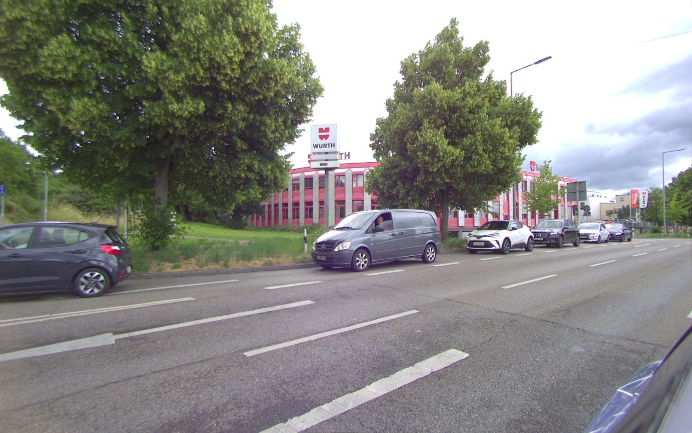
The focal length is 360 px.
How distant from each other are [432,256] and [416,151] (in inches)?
256

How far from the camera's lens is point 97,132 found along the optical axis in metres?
9.61

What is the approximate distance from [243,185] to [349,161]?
96.0 ft

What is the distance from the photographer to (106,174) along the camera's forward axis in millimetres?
11842

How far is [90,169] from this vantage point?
447 inches

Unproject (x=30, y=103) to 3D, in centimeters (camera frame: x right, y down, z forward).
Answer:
(-897, -302, 1032)

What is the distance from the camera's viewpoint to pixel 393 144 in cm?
2014

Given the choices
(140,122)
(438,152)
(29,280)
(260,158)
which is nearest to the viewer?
(29,280)

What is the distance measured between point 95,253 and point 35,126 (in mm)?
5545

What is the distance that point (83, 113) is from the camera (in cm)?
884

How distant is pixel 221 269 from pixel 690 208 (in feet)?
215

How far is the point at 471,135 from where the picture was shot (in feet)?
55.9

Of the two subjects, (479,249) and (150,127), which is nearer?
(150,127)

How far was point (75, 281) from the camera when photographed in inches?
274

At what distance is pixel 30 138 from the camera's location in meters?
10.3

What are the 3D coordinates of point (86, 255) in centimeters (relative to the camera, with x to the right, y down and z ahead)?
(-500, 81, 702)

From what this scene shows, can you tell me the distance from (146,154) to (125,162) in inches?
24.0

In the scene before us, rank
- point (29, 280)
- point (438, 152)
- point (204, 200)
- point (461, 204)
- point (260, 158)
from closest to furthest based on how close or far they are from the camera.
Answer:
point (29, 280)
point (260, 158)
point (204, 200)
point (438, 152)
point (461, 204)

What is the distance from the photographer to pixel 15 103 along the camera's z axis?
35.7 ft

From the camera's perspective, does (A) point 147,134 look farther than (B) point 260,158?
No

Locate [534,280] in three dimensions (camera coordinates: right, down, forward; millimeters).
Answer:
(4607, 1562, 8520)

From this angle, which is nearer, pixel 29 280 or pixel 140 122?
pixel 29 280

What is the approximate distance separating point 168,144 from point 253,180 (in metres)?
2.77
